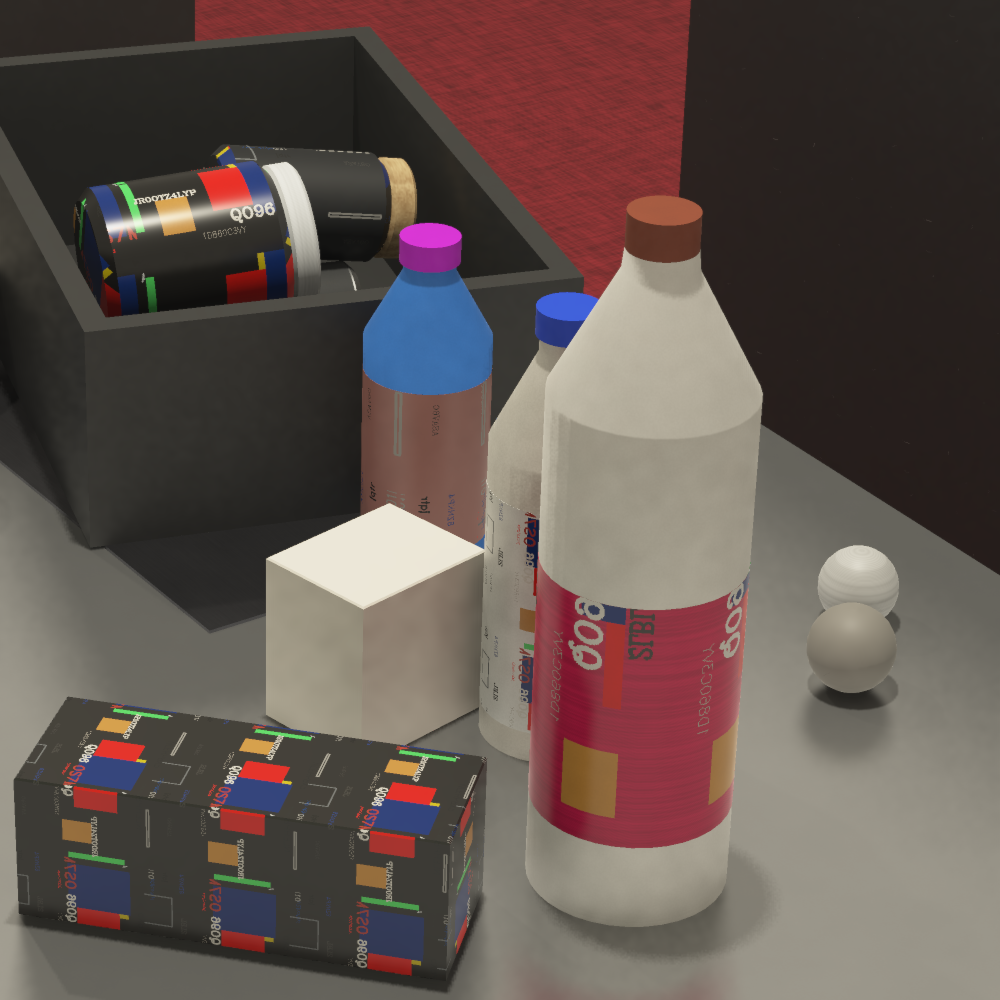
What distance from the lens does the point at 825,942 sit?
145.3cm

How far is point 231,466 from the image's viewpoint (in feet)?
5.71

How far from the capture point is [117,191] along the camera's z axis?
179.1 cm

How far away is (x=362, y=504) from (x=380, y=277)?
33.9cm

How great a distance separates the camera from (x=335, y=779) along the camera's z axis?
142.7 centimetres

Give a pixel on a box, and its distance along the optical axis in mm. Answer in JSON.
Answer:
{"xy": [251, 837], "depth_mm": 1408}

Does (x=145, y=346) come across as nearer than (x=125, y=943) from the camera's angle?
No

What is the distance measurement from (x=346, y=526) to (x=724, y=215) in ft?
2.72

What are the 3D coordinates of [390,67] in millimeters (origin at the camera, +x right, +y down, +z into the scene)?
(-64, -253, 2012)

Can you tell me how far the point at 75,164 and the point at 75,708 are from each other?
25.16 inches

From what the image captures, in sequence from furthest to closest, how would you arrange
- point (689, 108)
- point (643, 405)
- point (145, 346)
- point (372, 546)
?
point (689, 108) → point (145, 346) → point (372, 546) → point (643, 405)

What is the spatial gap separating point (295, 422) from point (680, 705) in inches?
15.51

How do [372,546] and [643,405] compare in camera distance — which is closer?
[643,405]

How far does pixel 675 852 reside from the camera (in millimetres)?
1446

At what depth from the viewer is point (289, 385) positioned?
1.73 metres

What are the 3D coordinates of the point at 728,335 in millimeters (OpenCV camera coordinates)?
(91, -66, 1370)

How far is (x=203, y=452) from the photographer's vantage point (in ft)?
5.68

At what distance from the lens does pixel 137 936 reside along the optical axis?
1441 millimetres
